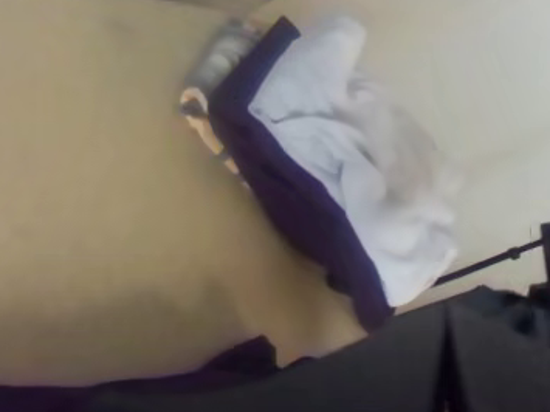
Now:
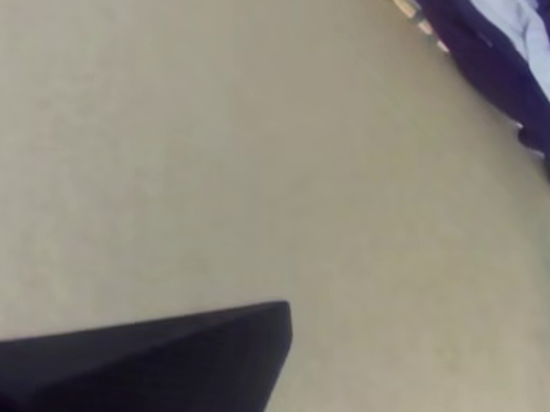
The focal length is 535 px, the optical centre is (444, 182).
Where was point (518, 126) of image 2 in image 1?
[325, 271]
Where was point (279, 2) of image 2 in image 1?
[67, 150]
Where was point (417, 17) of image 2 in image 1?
[223, 155]
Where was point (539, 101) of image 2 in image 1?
[351, 249]
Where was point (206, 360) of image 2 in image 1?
on the gripper
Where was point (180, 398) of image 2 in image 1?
on the gripper
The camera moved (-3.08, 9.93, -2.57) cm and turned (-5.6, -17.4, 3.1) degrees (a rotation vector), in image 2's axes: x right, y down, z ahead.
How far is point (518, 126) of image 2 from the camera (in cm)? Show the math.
Same point in image 1: (325, 271)
Lens distortion: small
Without the rotation = (325, 271) rotated by (5.6, 17.4, -3.1) degrees = (493, 218)
Parallax in y = 218 - 126 = 92 px
Pixels from centre = 218 - 182 = 36 px
Depth = (focal length · move down - pixels from centre · move ahead) / parallax = (535 · 9.93 - 36 · (-2.57)) / 92 = (5312.55 - (-92.52)) / 92 = 5405.07 / 92 = 58.8 cm
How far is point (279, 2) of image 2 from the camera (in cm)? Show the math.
Same point in image 1: (67, 150)
Lens distortion: too large to triangulate
Depth by eye ≈ 39.5 cm
